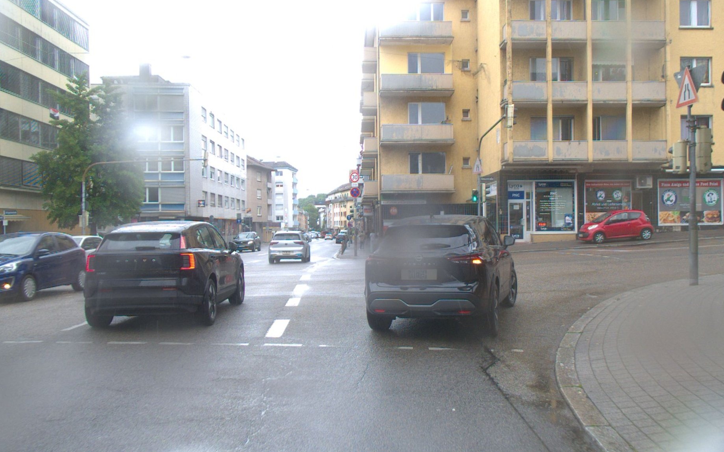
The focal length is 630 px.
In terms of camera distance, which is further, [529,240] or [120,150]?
[120,150]

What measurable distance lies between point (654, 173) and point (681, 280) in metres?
22.5

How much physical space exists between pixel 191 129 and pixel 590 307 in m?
56.2

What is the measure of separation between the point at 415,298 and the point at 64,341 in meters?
4.66

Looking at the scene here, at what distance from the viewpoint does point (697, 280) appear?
12.3 m

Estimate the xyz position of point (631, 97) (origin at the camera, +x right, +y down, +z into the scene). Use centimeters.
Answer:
(1382, -628, 3234)

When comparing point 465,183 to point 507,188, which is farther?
point 465,183

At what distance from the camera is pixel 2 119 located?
43.2 m

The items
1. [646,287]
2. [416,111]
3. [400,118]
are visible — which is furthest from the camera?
[416,111]

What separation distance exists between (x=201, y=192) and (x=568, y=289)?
56.7 metres

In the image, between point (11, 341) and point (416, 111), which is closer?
point (11, 341)

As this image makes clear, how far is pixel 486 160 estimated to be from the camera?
37310 mm

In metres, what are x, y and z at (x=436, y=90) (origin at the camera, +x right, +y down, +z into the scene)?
(4.51, -7.78, 38.26)

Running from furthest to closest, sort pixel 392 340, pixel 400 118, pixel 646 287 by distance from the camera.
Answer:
pixel 400 118 > pixel 646 287 > pixel 392 340

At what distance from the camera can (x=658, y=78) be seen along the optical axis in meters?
33.6

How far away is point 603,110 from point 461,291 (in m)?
28.8

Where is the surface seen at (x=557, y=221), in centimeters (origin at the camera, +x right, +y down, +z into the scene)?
(1052, -22, 3391)

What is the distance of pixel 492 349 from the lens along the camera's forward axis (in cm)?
801

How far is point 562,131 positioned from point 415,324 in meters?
28.3

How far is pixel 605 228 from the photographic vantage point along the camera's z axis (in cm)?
3074

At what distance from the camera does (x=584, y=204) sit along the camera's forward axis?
3381 cm

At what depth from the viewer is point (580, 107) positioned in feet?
110

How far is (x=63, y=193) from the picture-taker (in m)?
43.7
